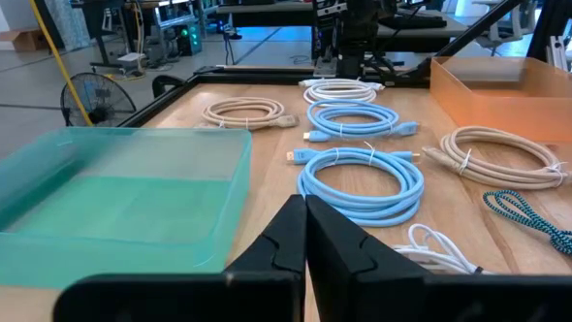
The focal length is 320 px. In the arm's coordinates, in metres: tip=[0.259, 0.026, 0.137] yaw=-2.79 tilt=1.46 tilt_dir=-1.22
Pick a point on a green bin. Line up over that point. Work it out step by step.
Green bin: pixel (107, 201)
Going straight down, the gripper lands: below the image
Gap right in the image ≈ -0.210 m
Gap up in the image ≈ 0.211 m
Image right, in the arm's axes = (cos(yaw), sin(yaw)) = (cos(-2.79), sin(-2.79)) = (-0.939, -0.344)
Image up, in the arm's axes = (-sin(yaw), cos(yaw)) = (0.344, -0.939)
Move = gap right × image right + gap up × image up = -0.210 × (-0.939, -0.344) + 0.211 × (0.344, -0.939) = (0.270, -0.126) m
Goal = tip + move = (0.259, 0.026) + (0.270, -0.126) = (0.529, -0.100) m
Length of the move = √(0.270² + (-0.126)²) = 0.298 m
Lined up before the move (within 0.02 m)? 0.298 ≥ 0.02, so no
